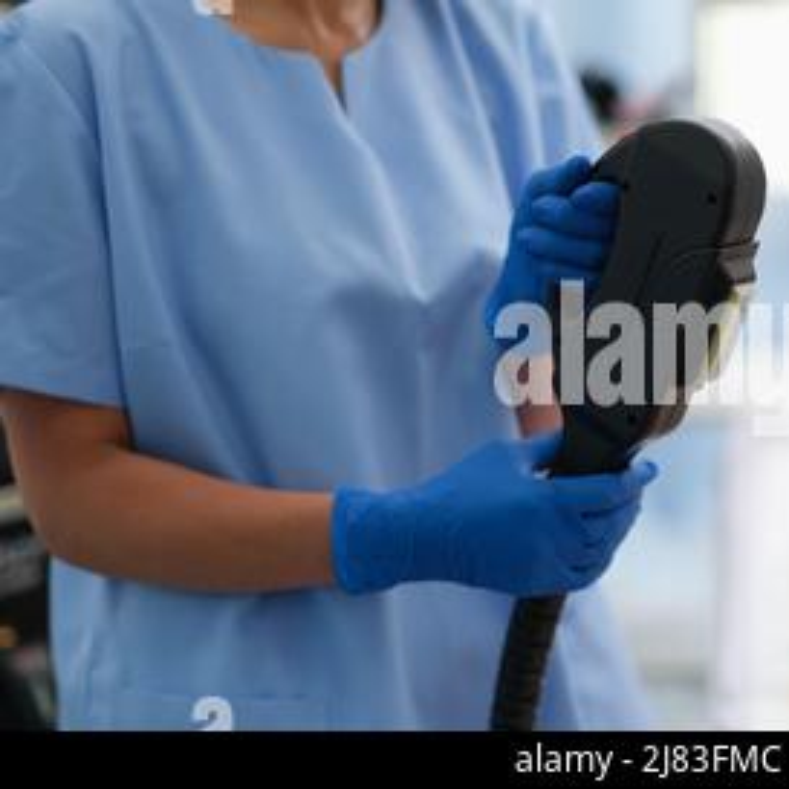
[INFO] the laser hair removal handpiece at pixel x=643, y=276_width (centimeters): 8.6
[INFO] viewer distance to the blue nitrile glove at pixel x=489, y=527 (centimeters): 136.1
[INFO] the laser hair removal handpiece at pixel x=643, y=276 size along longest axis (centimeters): 32.8
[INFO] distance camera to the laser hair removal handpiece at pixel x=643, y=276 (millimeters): 1291
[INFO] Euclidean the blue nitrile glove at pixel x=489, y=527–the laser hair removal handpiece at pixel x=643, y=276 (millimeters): 173
